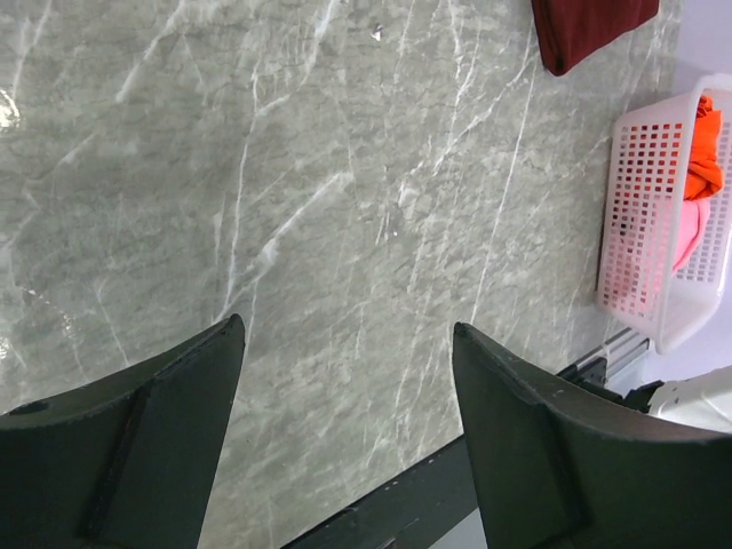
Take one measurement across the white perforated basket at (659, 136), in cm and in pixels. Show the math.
Actual size ~ 31.2 cm
Edges: (655, 348), (680, 96)
Apparent size = sqrt((680 - 655)**2 + (348 - 96)**2) = 253 px
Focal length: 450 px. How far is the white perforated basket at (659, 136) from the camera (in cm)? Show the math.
Depth = focal length * actual size / apparent size = 450 * 31.2 / 253 = 55.5 cm
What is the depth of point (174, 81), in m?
0.264
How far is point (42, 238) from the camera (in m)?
0.240
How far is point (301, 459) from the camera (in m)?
0.382
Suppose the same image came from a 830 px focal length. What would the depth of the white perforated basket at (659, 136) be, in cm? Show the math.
Depth = focal length * actual size / apparent size = 830 * 31.2 / 253 = 102.4 cm
